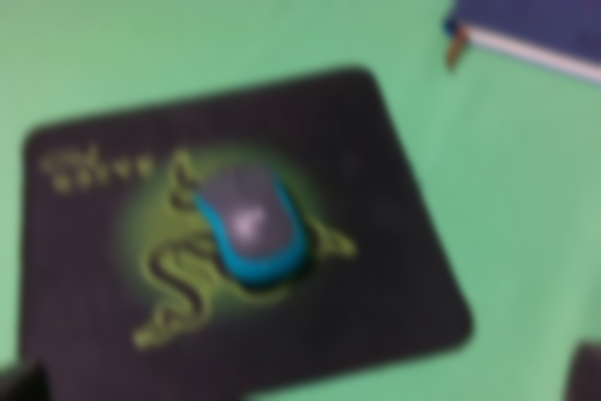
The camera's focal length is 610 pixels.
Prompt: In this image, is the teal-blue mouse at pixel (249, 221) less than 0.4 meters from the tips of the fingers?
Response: yes

